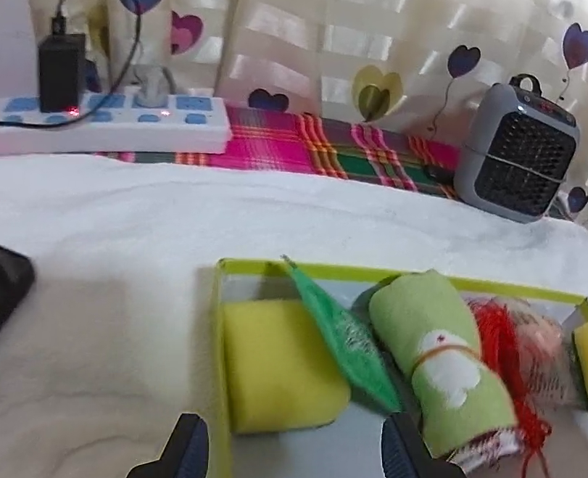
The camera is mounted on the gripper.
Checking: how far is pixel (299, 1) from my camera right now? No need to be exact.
~390 mm.

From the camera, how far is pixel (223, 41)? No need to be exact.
~424 mm.

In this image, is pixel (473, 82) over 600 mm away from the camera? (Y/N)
N.

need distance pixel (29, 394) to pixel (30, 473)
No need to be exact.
~38 mm.

